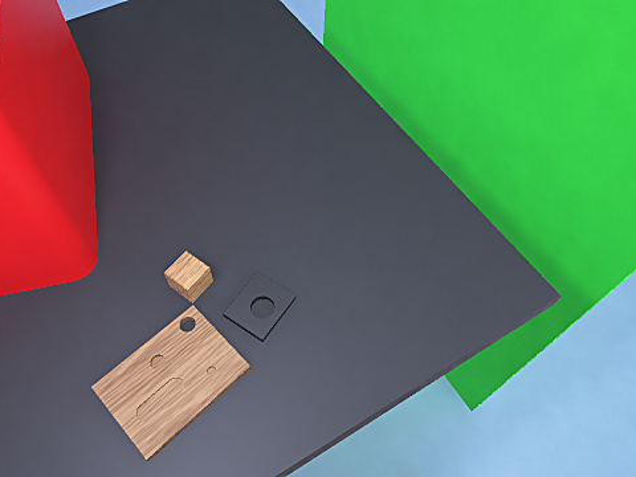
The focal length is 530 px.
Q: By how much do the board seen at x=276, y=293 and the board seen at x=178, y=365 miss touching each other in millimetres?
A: 18
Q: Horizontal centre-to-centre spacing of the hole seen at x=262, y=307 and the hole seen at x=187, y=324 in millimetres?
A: 86
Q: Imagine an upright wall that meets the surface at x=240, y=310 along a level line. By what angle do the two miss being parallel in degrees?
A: 90
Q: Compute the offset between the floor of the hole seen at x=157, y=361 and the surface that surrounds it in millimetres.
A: 6
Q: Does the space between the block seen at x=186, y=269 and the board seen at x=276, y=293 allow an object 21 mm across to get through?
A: Yes.
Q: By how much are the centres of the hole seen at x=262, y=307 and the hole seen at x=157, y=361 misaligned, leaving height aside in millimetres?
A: 129
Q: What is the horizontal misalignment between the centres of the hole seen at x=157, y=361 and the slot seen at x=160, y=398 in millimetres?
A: 40
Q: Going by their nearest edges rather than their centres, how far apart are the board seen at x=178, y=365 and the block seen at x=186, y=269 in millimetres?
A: 6
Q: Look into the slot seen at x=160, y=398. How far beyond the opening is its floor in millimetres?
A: 3
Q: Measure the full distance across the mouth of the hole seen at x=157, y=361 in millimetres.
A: 16
